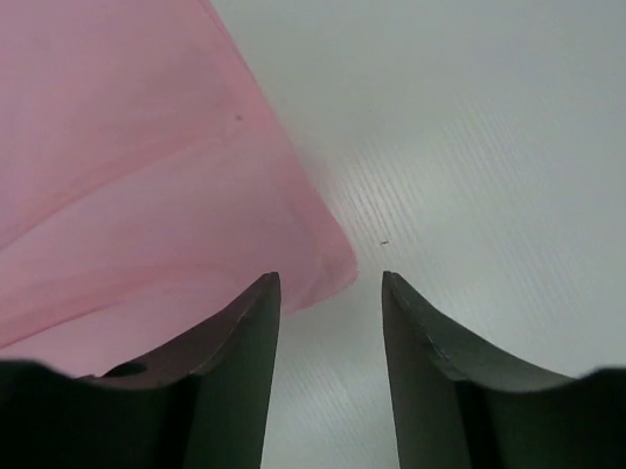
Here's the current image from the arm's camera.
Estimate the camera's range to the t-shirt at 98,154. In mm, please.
277 mm.
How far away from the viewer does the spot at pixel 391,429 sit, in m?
0.285 m.
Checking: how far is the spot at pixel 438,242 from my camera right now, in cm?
28.1 cm.
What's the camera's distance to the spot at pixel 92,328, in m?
0.281 m.
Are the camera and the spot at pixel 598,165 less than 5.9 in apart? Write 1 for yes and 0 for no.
0
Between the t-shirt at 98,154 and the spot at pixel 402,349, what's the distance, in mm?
241 mm.
